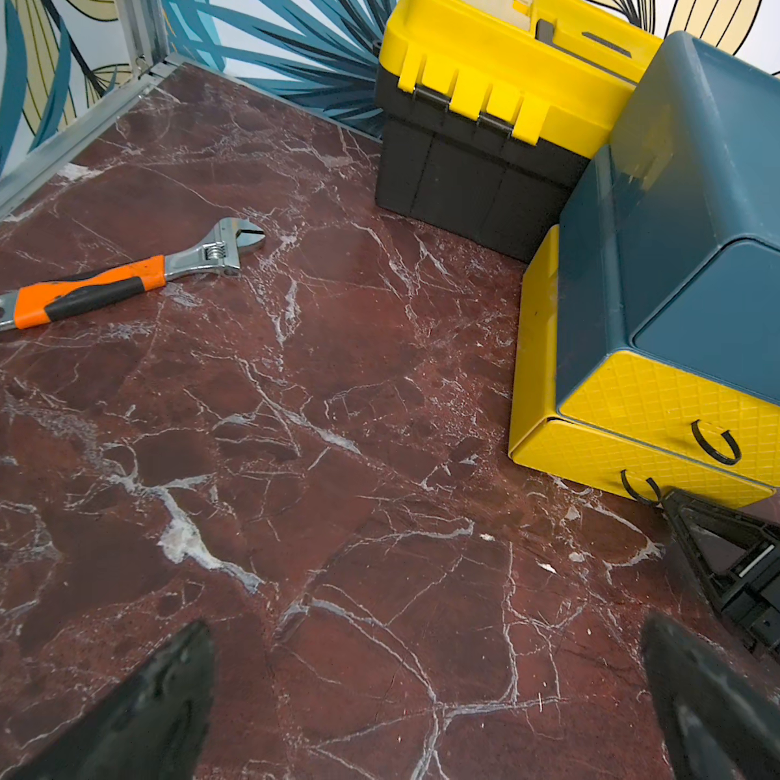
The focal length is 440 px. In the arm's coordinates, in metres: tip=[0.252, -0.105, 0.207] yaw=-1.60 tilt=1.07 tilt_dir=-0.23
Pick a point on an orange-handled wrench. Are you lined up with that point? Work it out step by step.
Orange-handled wrench: pixel (37, 304)
Spot straight below the gripper: (315, 666)
Gap right in the picture ≈ -0.214 m
Gap up in the picture ≈ 0.197 m
Picture right, in the arm's axes = (cos(yaw), sin(yaw)) = (cos(-1.60), sin(-1.60)) = (-0.029, -1.000)
Picture up, in the arm's axes = (-sin(yaw), cos(yaw)) = (1.000, -0.029)
Move = gap right · picture right + gap up · picture up = -0.214 · (-0.029, -1.000) + 0.197 · (1.000, -0.029) = (0.203, 0.208) m
Goal = tip + move = (0.252, -0.105) + (0.203, 0.208) = (0.455, 0.103) m
Distance to move = √(0.203² + 0.208²) = 0.291 m
Lined up (within 0.02 m)? 0.291 ≥ 0.02, so no
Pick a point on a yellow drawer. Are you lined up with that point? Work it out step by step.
Yellow drawer: pixel (644, 399)
Spot straight below the gripper: (315, 666)
Gap right in the picture ≈ 0.165 m
Gap up in the picture ≈ 0.128 m
Picture right, in the arm's axes = (cos(yaw), sin(yaw)) = (cos(-1.60), sin(-1.60)) = (-0.029, -1.000)
Picture up, in the arm's axes = (-sin(yaw), cos(yaw)) = (1.000, -0.029)
Move = gap right · picture right + gap up · picture up = 0.165 · (-0.029, -1.000) + 0.128 · (1.000, -0.029) = (0.123, -0.169) m
Goal = tip + move = (0.252, -0.105) + (0.123, -0.169) = (0.375, -0.274) m
Distance to move = √(0.123² + (-0.169)²) = 0.209 m
Lined up (within 0.02 m)? 0.209 ≥ 0.02, so no
